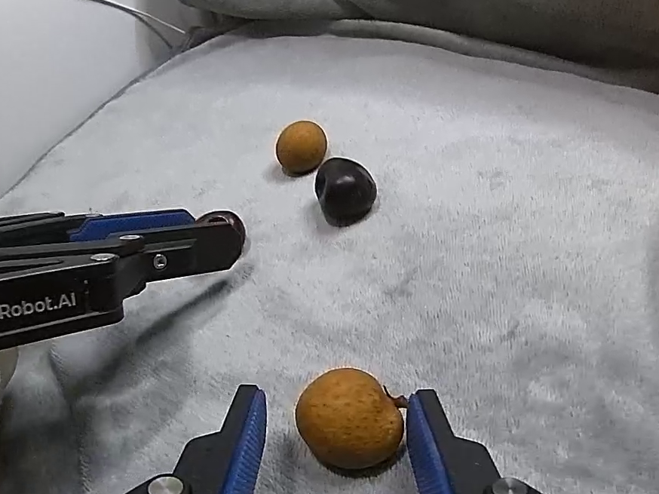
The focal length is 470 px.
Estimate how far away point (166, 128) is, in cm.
30.1
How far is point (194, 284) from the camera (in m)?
0.194
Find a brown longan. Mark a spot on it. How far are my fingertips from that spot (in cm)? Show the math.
Where the fingertips would meet: at (334, 411), depth ≈ 12.9 cm
Brown longan: at (350, 418), depth ≈ 11.5 cm
Ahead = object depth - fingertip depth = 11.5 - 12.9 = -1.4 cm
Right of the fingertips ≈ 0.4 cm
Down from the fingertips ≈ -0.2 cm
Straight-line distance = √(ahead² + right² + down²) = √((-1.4)² + 0.4² + (-0.2)²) = 1.5 cm
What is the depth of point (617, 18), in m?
0.195
